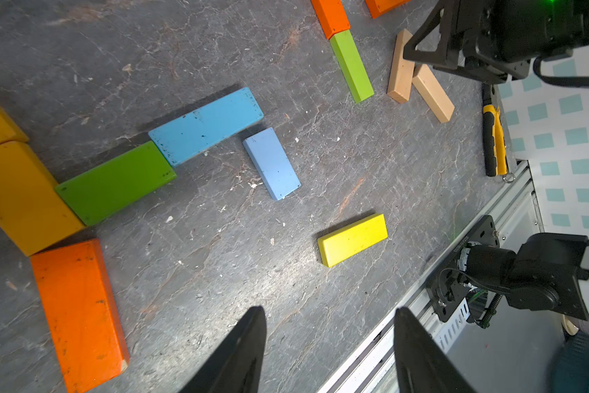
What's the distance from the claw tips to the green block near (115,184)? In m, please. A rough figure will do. 0.17 m
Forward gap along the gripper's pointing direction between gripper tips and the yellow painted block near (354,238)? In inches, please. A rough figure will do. 6 in
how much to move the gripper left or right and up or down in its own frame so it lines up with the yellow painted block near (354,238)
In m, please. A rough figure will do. Right 0.03 m; down 0.08 m
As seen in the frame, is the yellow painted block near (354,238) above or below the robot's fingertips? Above
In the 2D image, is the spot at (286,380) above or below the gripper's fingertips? Below
